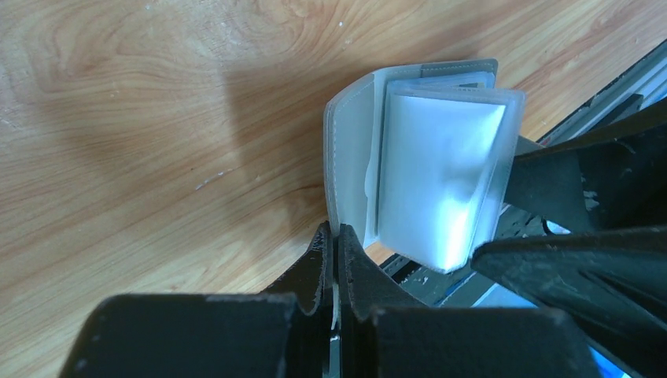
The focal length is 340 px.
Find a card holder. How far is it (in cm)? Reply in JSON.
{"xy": [390, 159], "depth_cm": 17.9}
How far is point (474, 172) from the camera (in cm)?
16.2
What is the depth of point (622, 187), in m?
0.157
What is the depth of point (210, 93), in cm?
12.7
